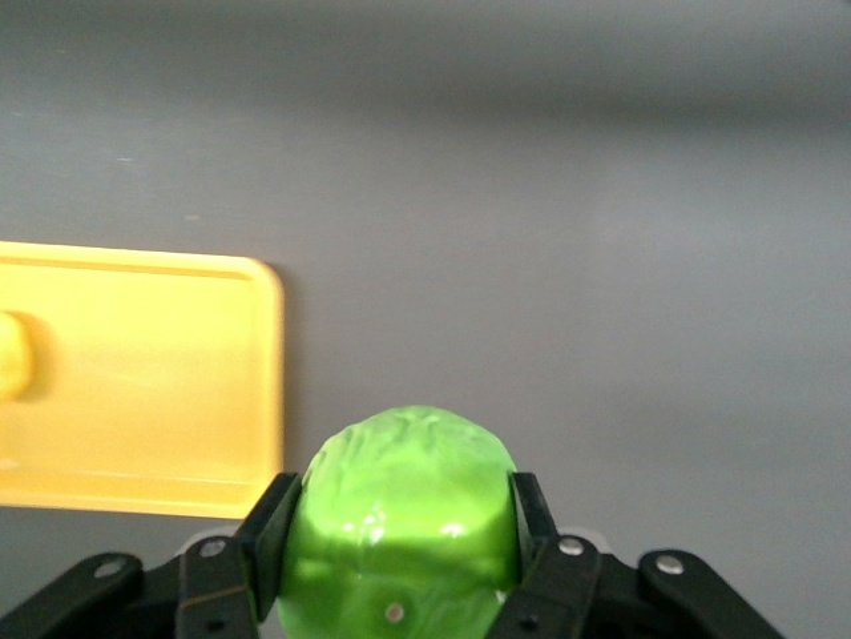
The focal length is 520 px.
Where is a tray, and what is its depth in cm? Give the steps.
Location: (145, 398)
Endpoints: (131, 511), (147, 252)
Size in the image = √((147 − 131)² + (511 − 252)²) = 259 px
Actual size ≈ 26.7 cm
Depth = focal length × actual size / size in the image = 520 × 26.7 / 259 = 53.6 cm
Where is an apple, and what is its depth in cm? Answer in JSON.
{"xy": [395, 513], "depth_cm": 13.0}
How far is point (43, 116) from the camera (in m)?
0.481
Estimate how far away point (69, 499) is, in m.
0.528
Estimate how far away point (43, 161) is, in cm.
48.6
